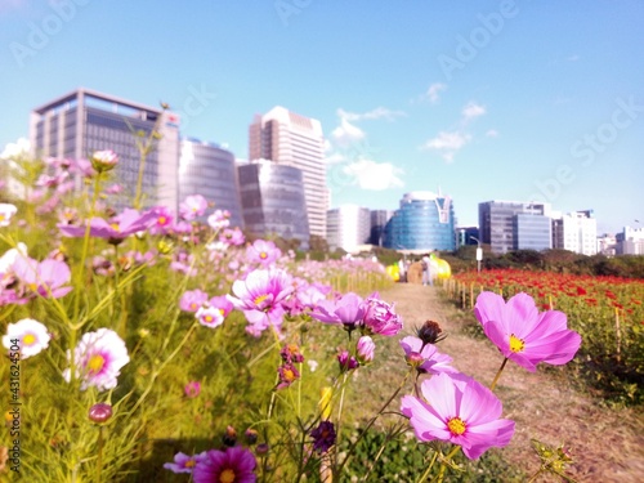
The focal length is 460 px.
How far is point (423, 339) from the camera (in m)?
0.36
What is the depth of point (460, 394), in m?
0.29
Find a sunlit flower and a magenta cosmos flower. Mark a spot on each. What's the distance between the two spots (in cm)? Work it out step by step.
Sunlit flower: pixel (457, 415), depth ≈ 29.0 cm
Magenta cosmos flower: pixel (526, 330), depth ≈ 30.8 cm
Gap in the image plane ≈ 7.1 cm
Depth gap = 30.8 - 29.0 = 1.8 cm
Total distance = √(gap in the image plane² + depth gap²) = √(7.1² + 1.8²) = 7.3 cm
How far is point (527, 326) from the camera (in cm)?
30.9
